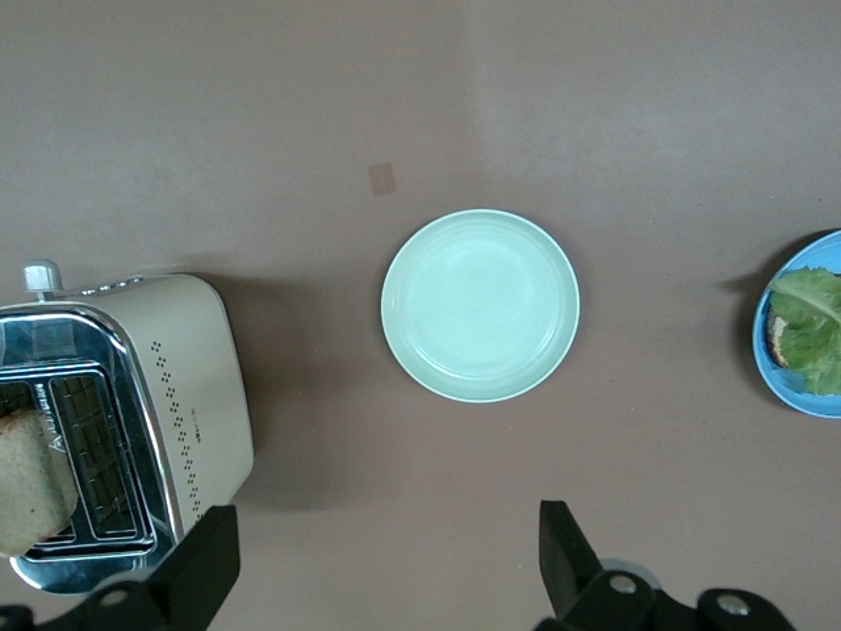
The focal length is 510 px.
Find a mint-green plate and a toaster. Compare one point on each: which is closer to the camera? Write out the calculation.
Mint-green plate: at (480, 305), depth: about 52.7 cm
Toaster: at (126, 364), depth: about 37.6 cm
Compare the depths: 37.6 < 52.7
Answer: toaster
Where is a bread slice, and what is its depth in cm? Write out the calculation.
Pixel: (40, 496)
Edge pixels: (38, 412), (38, 540)
Size in pixels = 540 - 412 = 128 px
Physical size: about 10.1 cm
Distance = focal length * physical size / size in pixels = 510 * 10.1 / 128 = 40.2 cm
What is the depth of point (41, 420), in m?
0.39
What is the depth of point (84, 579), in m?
0.42
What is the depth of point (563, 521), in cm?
13.3
